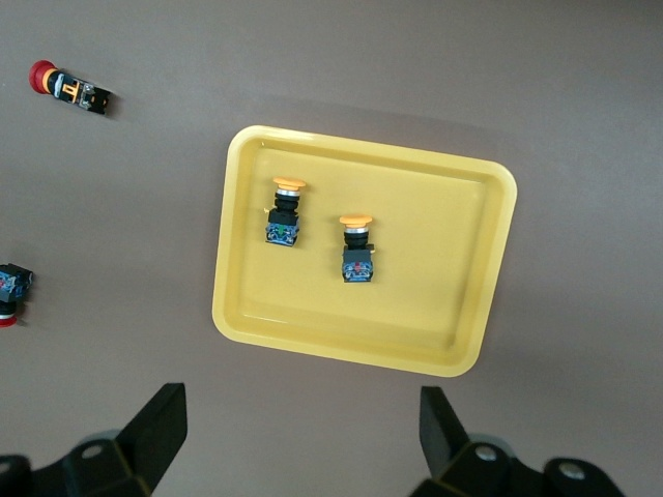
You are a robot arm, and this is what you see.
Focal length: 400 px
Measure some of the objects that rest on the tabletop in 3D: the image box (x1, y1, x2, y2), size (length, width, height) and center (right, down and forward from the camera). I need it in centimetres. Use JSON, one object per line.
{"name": "yellow tray", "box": [212, 126, 517, 377], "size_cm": [33.0, 26.4, 2.8], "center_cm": [3.1, 0.8, 48.6]}

